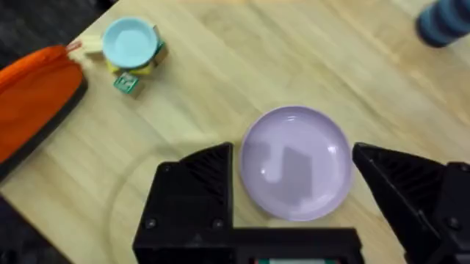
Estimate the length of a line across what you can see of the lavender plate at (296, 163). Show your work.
True size ≈ 17.6 cm
Edges: (296, 106), (296, 220)
Apparent size = 220 - 106 = 114 px
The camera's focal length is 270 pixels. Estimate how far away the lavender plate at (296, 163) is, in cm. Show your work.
Depth = focal length × true size / apparent size = 270 × 17.6 / 114 = 41.7 cm
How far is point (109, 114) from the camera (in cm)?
42.5
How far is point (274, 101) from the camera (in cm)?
44.6
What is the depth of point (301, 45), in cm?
46.8
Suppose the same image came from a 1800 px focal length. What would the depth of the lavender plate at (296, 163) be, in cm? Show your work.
Depth = focal length × true size / apparent size = 1800 × 17.6 / 114 = 277.9 cm
